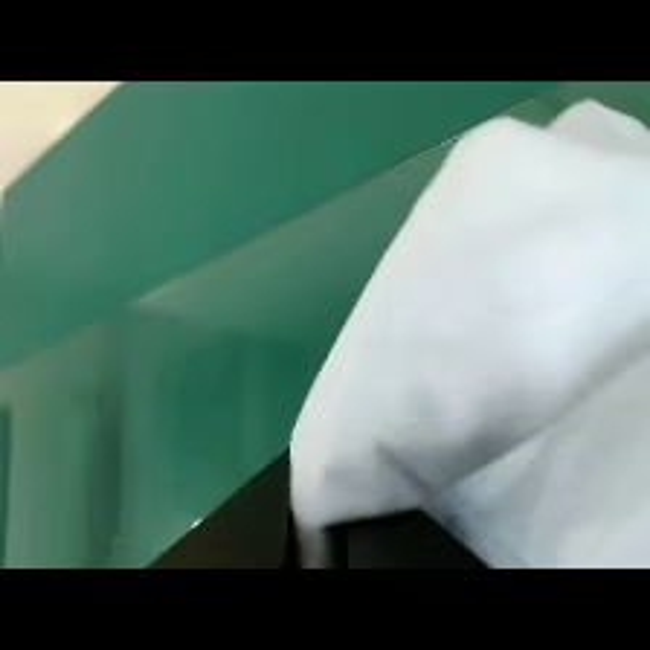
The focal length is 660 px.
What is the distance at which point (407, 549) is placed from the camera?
11.0cm
